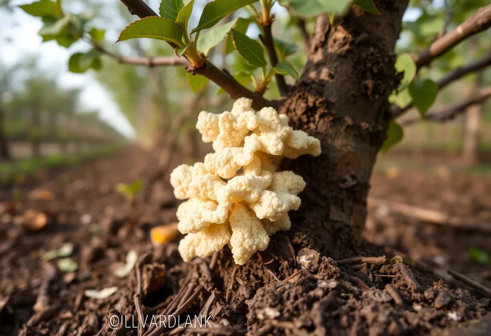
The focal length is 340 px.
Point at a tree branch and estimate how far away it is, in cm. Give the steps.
Pixel: (143, 60)
Endpoints: (93, 46), (188, 64)
Size in the image = sqrt((188 - 93)**2 + (64 - 46)**2) = 97 px
Real size ~ 13.7 cm
Depth = focal length * real size / size in the image = 340 * 13.7 / 97 = 48.0 cm
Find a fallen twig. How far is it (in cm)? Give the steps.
Pixel: (364, 260)
Endpoints: (337, 261), (386, 259)
Size in the image = sqrt((386 - 337)**2 + (261 - 259)**2) = 49 px
Real size ~ 5.0 cm
Depth = focal length * real size / size in the image = 340 * 5.0 / 49 = 34.7 cm
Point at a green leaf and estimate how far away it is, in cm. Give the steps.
Pixel: (154, 30)
Endpoints: (121, 31), (182, 31)
Size in the image = 182 - 121 = 61 px
Real size ~ 5.2 cm
Depth = focal length * real size / size in the image = 340 * 5.2 / 61 = 29.0 cm
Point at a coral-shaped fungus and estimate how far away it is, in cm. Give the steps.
Pixel: (240, 181)
Endpoints: (189, 260), (275, 111)
Size in the image = sqrt((275 - 189)**2 + (260 - 111)**2) = 172 px
Real size ~ 17.2 cm
Depth = focal length * real size / size in the image = 340 * 17.2 / 172 = 34.0 cm
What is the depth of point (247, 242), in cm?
31.7
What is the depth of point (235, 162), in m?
0.341
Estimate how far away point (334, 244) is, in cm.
37.8
